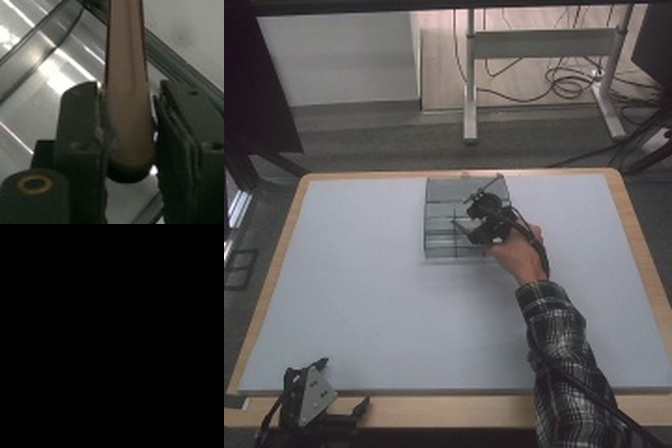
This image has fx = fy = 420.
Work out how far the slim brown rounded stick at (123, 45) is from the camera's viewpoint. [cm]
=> Approx. 9.7 centimeters
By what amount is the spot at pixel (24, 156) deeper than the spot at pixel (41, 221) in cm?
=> Approx. 7.4 centimeters
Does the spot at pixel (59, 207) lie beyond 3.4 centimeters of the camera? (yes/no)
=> Yes
